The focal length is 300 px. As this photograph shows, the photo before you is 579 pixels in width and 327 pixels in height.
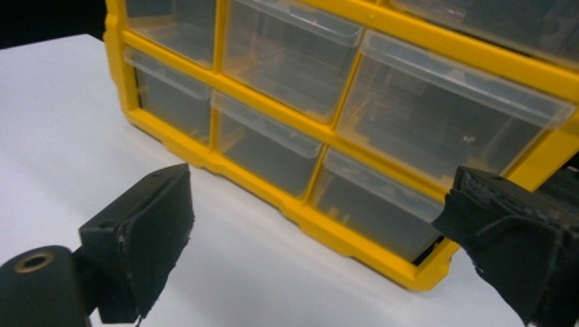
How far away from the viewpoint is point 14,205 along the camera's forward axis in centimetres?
26.9

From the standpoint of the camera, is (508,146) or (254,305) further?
(254,305)

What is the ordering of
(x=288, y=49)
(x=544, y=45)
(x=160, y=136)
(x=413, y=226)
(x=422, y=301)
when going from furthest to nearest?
(x=160, y=136) > (x=422, y=301) > (x=413, y=226) > (x=288, y=49) > (x=544, y=45)

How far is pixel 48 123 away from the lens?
35.3 centimetres

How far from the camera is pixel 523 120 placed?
171mm

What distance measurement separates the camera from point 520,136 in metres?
0.176

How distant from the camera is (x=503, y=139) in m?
0.183

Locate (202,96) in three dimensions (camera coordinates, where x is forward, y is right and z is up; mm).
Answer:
(285, -83, 65)

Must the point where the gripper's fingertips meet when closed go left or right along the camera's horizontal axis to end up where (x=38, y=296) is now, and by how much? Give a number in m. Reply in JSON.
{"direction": "left", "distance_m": 0.051}

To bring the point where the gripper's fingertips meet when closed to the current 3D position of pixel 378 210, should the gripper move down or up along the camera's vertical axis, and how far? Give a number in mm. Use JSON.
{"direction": "down", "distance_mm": 35}

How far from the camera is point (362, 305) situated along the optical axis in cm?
26.5

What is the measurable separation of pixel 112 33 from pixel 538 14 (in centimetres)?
34.8

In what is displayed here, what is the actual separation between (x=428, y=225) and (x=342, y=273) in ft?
0.308

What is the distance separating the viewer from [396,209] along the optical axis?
250 millimetres

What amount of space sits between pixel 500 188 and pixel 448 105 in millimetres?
130

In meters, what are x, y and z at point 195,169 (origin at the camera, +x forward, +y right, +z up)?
(0.346, -0.108, -0.008)

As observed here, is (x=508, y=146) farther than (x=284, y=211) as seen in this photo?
No

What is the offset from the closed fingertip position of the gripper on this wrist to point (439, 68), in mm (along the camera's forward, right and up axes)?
(61, 79, 62)

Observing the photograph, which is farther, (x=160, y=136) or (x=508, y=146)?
(x=160, y=136)

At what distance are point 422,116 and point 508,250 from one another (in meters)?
0.146

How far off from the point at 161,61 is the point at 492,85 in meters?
0.282

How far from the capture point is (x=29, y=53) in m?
0.454

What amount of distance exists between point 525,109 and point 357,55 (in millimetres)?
102

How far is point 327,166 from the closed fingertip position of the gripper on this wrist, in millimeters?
139

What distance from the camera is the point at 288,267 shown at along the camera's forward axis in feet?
0.911

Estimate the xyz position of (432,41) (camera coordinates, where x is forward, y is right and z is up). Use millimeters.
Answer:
(174, 84, 72)

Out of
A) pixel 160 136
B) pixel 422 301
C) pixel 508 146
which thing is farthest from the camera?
pixel 160 136
